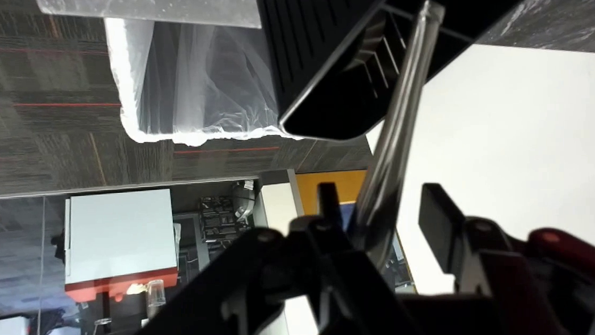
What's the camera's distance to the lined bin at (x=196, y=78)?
75.5 cm

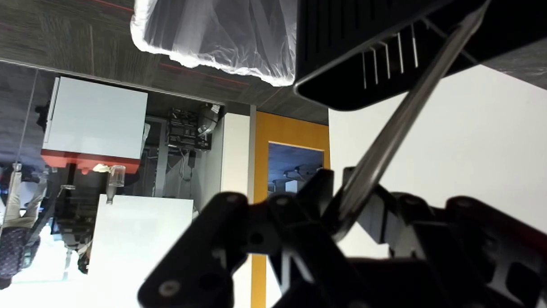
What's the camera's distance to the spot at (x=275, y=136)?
294.8 cm

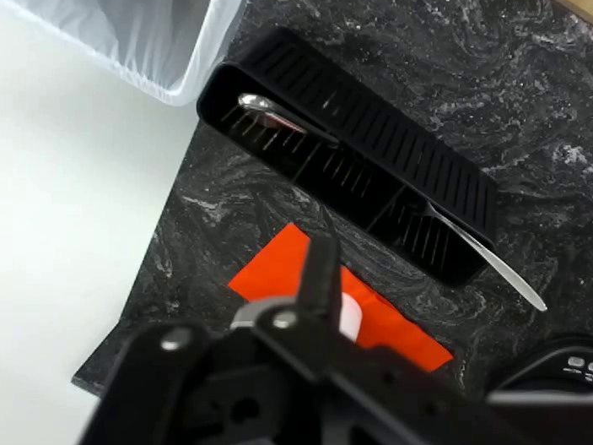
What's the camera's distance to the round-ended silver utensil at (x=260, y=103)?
50.6 cm

